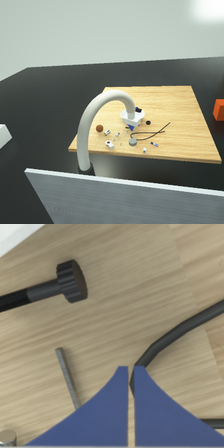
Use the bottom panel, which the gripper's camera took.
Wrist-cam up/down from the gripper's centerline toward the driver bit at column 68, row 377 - Down.
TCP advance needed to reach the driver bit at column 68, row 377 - 24 millimeters.
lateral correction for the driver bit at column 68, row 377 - Left.
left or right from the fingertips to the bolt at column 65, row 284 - Left.
